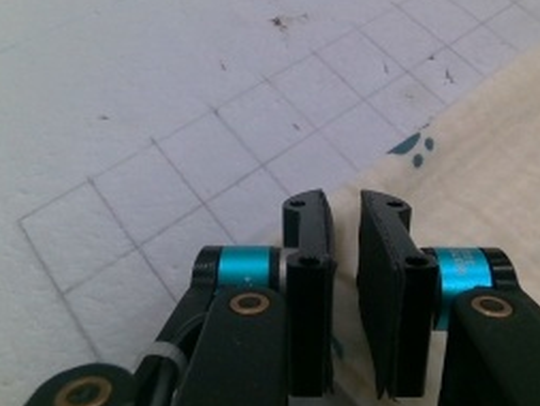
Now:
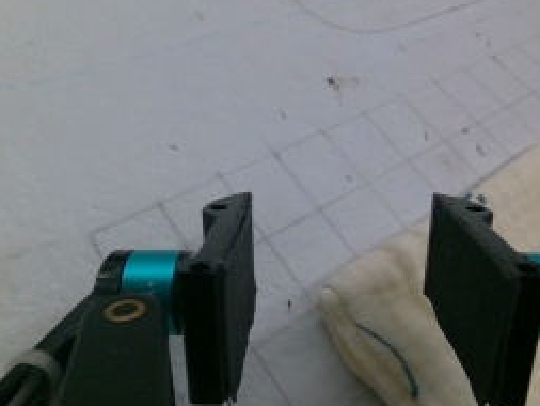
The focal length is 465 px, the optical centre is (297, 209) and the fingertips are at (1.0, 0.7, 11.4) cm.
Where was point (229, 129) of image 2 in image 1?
[163, 90]
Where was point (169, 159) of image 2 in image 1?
[99, 131]
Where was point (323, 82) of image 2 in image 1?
[268, 23]
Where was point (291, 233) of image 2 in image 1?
[232, 195]
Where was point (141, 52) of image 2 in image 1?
[68, 19]
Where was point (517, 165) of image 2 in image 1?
[476, 98]
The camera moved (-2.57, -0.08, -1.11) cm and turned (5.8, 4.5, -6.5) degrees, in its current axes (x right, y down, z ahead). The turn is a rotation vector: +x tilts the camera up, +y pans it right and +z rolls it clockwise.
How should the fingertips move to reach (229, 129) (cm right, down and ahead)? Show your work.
Match in image 1: (163, 90)
Lens distortion: small
Corrected for the turn = (163, 90) rotated by (-5.8, -4.5, 6.5) degrees = (138, 120)
Shift in x = 138 - 229 = -91 px
Pixels from centre = 138 - 297 = -159 px
Depth = (focal length * move right - pixels from centre * move ahead) / shift = (465 * (-2.57) - (-159) * (-1.11)) / (-91) = (-1195.05 - 176.49) / (-91) = -1371.54 / (-91) = 15.1 cm
Right of the camera = (x - centre x) * depth / focal length = (229 - 297) * 15.1 / 465 = -2.2 cm
Down from the camera = (y - centre y) * depth / focal length = (129 - 209) * 15.1 / 465 = -2.6 cm
From the fingertips = (right, down, depth) - fingertips = (-2.2, -2.6, 15.1) - (1.0, 0.7, 11.4) = (-3.2, -3.3, 3.7) cm
Would closing now pinch that exact spot? no
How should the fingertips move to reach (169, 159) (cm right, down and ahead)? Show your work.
Match in image 1: (99, 131)
Lens distortion: small
Corrected for the turn = (99, 131) rotated by (-5.8, -4.5, 6.5) degrees = (65, 152)
Shift in x = 65 - 169 = -104 px
Pixels from centre = 65 - 297 = -232 px
Depth = (focal length * move right - pixels from centre * move ahead) / shift = (465 * (-2.57) - (-232) * (-1.11)) / (-104) = (-1195.05 - 257.52) / (-104) = -1452.57 / (-104) = 14.0 cm
Right of the camera = (x - centre x) * depth / focal length = (169 - 297) * 14.0 / 465 = -3.9 cm
Down from the camera = (y - centre y) * depth / focal length = (159 - 209) * 14.0 / 465 = -1.5 cm
From the fingertips = (right, down, depth) - fingertips = (-3.9, -1.5, 14.0) - (1.0, 0.7, 11.4) = (-4.9, -2.2, 2.6) cm
Would closing now pinch that exact spot? no
